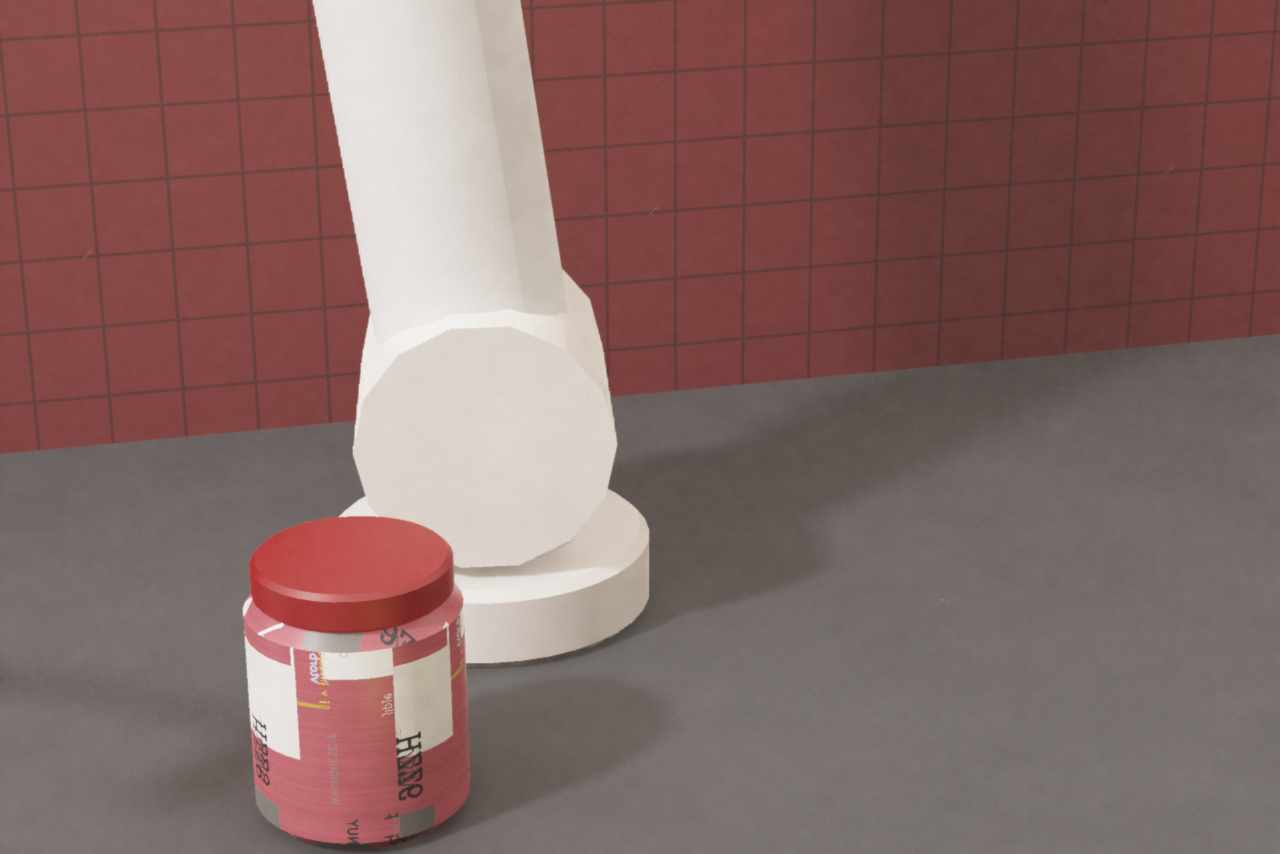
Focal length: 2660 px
Q1. Say the depth of the jar at pixel x=357, y=681.
1) 47.5 centimetres
2) 93.4 centimetres
A1. 2

Q2. How far does point x=476, y=143 lie from the point of view of this shot?
1) 65.6 centimetres
2) 105.0 centimetres
A2. 2

Q3. Give me the depth of point x=415, y=339.
1) 106.5 centimetres
2) 219.7 centimetres
A3. 1

Q4. Compute the depth of point x=502, y=402 in camera coordinates.
1) 49.2 centimetres
2) 106.8 centimetres
A4. 2

Q5. Next, the distance between point x=476, y=143 and the jar at pixel x=357, y=681.
1) 91.1 centimetres
2) 11.9 centimetres
3) 23.4 centimetres
4) 46.2 centimetres
A5. 3

Q6. If you measured from the camera, would point x=435, y=36 or point x=201, y=499 be closer?
1) point x=201, y=499
2) point x=435, y=36
A6. 2

Q7. Q: distance between point x=435, y=36 and point x=415, y=339?
1) 48.9 centimetres
2) 24.4 centimetres
3) 12.2 centimetres
A7. 3

